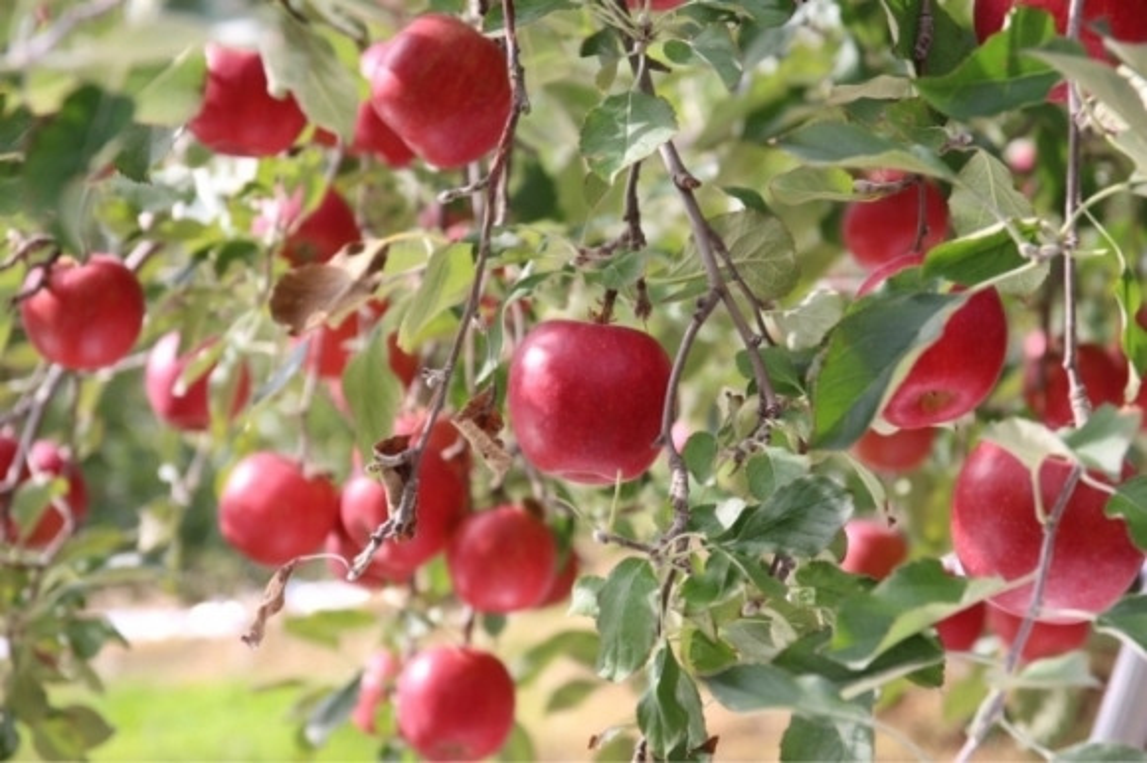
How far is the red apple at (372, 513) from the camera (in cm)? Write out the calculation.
Endpoints: (343, 528), (466, 487)
Physical span ≈ 8.6 cm
Span in pixels = √((466 − 343)² + (528 − 487)²) = 130 px
Focal length ≈ 3170 px
Depth = focal length × physical span ÷ span in pixels = 3170 × 8.6 ÷ 130 = 209.7 cm
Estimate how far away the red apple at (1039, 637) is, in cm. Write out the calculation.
Endpoints: (988, 621), (1088, 637)
Physical span ≈ 6.9 cm
Span in pixels = √((1088 − 988)² + (637 − 621)²) = 101 px
Depth = focal length × physical span ÷ span in pixels = 3170 × 6.9 ÷ 101 = 216.6 cm
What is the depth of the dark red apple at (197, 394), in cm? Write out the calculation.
Endpoints: (144, 380), (250, 380)
Physical span ≈ 7.6 cm
Span in pixels = 250 − 144 = 106 px
Depth = focal length × physical span ÷ span in pixels = 3170 × 7.6 ÷ 106 = 227.3 cm
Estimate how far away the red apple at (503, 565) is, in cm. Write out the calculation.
Endpoints: (448, 558), (556, 558)
Physical span ≈ 7.2 cm
Span in pixels = 556 − 448 = 108 px
Depth = focal length × physical span ÷ span in pixels = 3170 × 7.2 ÷ 108 = 211.3 cm
